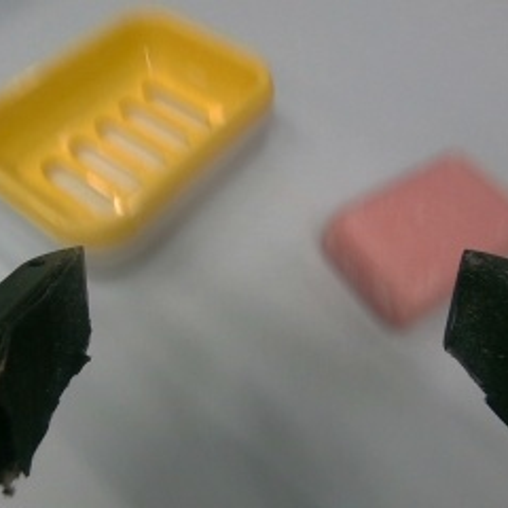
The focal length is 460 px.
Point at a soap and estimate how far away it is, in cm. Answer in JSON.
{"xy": [426, 233], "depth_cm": 18.1}
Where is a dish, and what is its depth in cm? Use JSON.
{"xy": [119, 128], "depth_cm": 22.8}
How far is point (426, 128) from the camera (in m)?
0.26
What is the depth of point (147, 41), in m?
0.24
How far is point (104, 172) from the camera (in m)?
0.21
